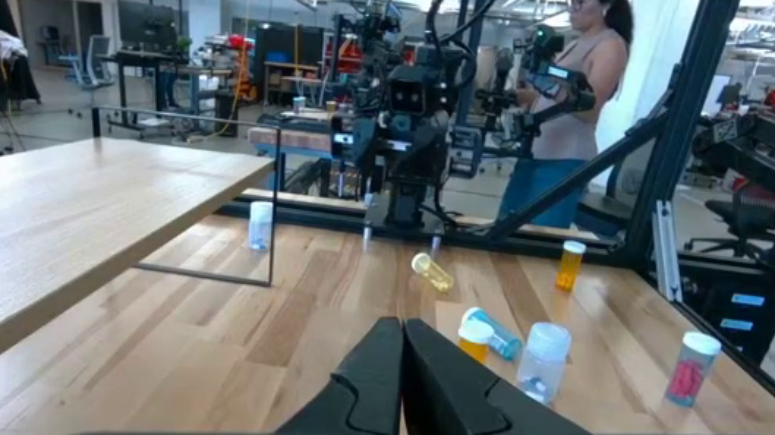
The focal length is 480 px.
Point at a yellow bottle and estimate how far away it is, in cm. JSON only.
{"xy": [425, 267], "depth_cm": 61.4}
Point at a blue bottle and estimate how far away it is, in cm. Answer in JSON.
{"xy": [506, 343], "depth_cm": 45.7}
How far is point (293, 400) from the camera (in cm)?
36.9
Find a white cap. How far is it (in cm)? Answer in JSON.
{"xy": [548, 340], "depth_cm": 37.7}
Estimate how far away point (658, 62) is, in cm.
264.8
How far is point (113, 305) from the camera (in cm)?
47.2
